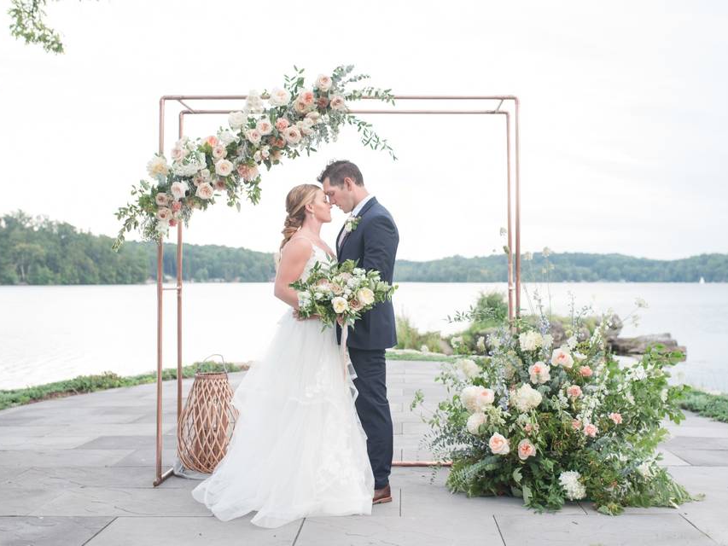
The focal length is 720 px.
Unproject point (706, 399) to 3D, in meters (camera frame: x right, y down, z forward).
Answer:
(3.90, 1.44, 8.21)

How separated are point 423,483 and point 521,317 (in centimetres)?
126

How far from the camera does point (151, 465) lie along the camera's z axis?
5256mm

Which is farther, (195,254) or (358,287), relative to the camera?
(195,254)

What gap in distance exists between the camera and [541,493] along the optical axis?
4162mm

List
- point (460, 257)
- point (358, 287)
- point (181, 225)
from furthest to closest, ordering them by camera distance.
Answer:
point (460, 257) > point (181, 225) > point (358, 287)

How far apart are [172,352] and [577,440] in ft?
64.0

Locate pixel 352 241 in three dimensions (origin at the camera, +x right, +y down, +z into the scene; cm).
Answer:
(-7, -18, 423)

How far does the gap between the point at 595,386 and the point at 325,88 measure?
2397 millimetres

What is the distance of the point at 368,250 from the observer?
4145 mm

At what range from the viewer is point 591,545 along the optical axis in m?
3.46

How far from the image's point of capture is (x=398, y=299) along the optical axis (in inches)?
2550

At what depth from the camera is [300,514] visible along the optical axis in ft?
12.7

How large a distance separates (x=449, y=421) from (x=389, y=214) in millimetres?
1369

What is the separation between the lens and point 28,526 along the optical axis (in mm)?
3799

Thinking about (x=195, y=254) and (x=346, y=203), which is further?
(x=195, y=254)

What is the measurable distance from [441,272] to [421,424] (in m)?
14.6

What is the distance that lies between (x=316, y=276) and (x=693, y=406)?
227 inches

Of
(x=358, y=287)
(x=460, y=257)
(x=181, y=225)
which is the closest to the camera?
(x=358, y=287)

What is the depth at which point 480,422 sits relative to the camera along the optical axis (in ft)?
13.9

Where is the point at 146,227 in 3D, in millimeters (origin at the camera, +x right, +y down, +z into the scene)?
(-1336, -280, 4387)

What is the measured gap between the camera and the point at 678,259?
171ft
